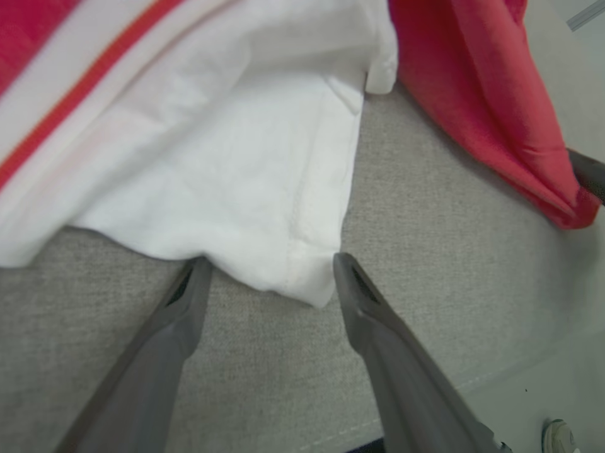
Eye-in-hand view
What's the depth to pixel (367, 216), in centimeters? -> Roughly 13.4 cm.
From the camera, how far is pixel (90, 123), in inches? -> Roughly 2.9 in.
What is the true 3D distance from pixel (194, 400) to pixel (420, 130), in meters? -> Roughly 0.163 m.
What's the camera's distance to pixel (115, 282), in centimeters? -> Roughly 7.9 cm.
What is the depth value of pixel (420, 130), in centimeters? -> Roughly 17.0 cm.
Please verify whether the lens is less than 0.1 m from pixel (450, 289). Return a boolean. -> False
